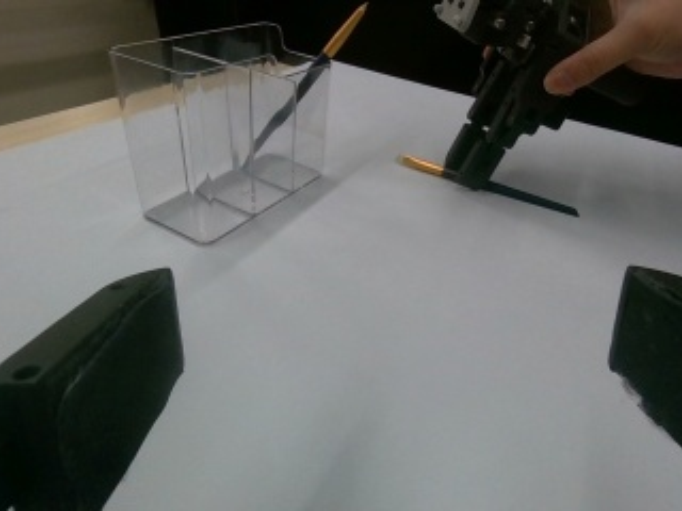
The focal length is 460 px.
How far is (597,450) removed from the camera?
187 mm

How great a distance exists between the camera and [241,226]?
0.973ft

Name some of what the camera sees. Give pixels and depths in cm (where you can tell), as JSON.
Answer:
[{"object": "clear divided organiser", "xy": [218, 128]}, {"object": "brush", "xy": [525, 196], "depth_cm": 35.7}]

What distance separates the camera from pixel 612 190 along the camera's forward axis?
15.03 inches

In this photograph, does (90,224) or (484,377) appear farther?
(90,224)

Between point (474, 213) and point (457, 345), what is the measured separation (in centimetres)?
13.4

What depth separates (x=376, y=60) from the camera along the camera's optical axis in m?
0.97

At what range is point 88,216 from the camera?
0.956 ft

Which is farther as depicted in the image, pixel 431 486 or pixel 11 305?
pixel 11 305

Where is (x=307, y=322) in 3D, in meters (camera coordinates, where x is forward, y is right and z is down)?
(0.232, -0.016, 0.034)

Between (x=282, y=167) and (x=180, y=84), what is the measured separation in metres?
0.10

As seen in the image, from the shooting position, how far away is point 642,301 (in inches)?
3.29

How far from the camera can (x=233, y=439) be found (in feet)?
0.59

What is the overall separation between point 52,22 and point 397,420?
160.3cm

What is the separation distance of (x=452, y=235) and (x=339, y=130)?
0.18 metres

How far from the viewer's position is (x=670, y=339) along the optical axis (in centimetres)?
7.8

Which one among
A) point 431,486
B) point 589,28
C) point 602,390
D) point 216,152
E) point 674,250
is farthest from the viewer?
point 674,250

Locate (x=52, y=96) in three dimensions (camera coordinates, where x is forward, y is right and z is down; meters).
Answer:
(1.415, -0.879, -0.484)
